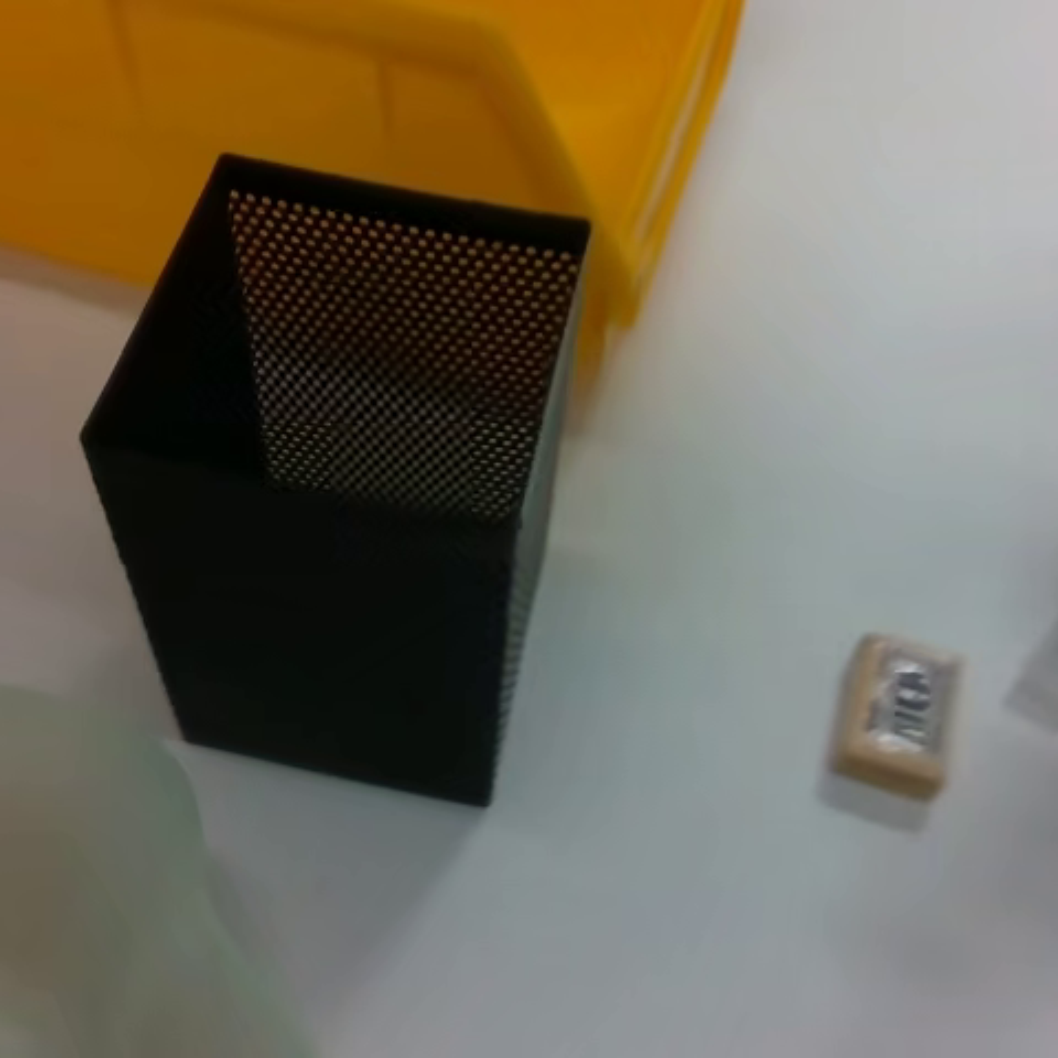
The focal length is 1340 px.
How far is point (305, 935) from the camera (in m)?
0.28
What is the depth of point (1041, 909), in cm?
28.3
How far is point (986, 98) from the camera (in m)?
0.44
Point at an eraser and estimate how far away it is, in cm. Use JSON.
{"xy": [900, 688], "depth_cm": 30.0}
